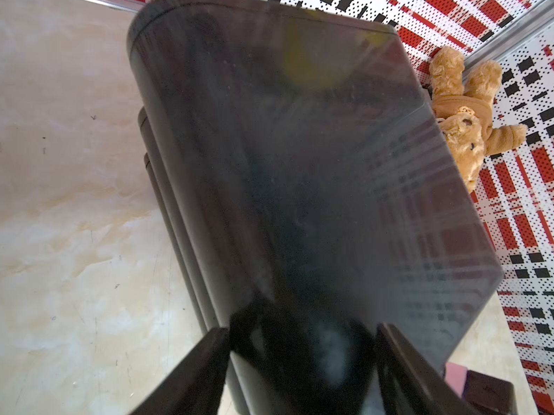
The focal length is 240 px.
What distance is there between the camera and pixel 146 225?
24.0 centimetres

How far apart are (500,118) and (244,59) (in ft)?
2.142

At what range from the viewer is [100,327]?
8.24 inches

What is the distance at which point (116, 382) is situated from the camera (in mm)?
205

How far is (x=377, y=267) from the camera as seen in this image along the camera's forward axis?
4.46 inches

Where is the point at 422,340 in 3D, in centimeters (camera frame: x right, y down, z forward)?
(7.1, 6.1, 11.0)

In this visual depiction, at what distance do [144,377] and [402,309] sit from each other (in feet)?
0.711

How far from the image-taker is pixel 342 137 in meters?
0.131

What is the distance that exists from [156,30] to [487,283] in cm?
24.5

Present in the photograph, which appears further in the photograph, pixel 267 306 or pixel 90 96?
pixel 90 96

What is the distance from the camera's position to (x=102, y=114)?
251 mm

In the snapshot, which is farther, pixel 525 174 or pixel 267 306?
pixel 525 174

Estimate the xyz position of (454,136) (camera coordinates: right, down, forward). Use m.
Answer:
(0.304, -0.114, 0.373)

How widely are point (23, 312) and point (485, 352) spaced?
2.067ft

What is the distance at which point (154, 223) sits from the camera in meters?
0.243

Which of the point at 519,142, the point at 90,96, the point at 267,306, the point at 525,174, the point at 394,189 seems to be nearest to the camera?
the point at 267,306

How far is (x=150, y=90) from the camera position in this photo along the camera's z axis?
114mm

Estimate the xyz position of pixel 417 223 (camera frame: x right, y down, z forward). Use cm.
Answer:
(8.7, 0.9, 13.9)

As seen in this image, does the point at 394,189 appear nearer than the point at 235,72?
No

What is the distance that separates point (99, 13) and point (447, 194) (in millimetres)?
390

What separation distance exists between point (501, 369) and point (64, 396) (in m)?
0.636

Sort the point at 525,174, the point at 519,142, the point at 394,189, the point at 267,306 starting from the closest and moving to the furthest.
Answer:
the point at 267,306
the point at 394,189
the point at 519,142
the point at 525,174

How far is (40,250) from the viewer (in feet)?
0.682
